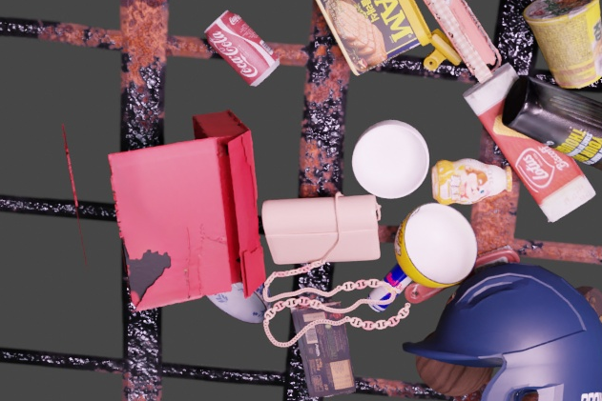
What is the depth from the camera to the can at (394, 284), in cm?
126.4
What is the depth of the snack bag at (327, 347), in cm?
130.7
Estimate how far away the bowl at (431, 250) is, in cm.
121.7
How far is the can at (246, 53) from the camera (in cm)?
115.1
